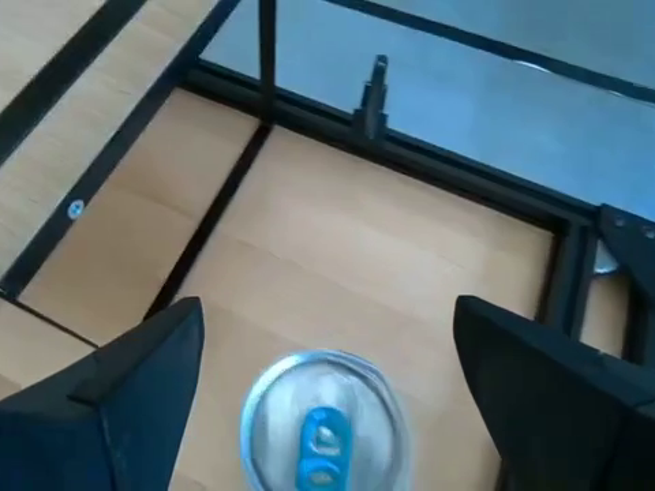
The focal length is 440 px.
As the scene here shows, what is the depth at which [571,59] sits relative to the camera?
1640mm

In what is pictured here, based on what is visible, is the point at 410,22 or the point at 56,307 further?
the point at 410,22

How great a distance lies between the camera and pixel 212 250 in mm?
299

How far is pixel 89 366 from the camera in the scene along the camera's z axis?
0.223 feet

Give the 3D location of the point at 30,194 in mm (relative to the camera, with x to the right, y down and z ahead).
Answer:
(-102, -18, 143)

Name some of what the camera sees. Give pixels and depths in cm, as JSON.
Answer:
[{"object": "blue can", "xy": [321, 419], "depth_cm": 13.9}]

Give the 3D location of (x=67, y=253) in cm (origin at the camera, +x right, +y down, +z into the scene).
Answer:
(-17.6, 0.5, 28.5)

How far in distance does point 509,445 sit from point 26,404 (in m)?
0.082

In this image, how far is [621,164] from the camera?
4.827ft

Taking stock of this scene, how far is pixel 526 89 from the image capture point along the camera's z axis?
155.6 cm

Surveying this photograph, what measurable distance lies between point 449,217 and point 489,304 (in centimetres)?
23.9

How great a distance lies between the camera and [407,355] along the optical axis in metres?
0.285

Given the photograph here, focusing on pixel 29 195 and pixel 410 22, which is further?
pixel 410 22

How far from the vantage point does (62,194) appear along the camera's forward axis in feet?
0.473

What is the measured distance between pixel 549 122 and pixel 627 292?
1.373 m

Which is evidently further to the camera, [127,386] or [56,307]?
[56,307]

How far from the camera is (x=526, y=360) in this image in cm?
8.1

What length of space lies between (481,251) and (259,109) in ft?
0.642
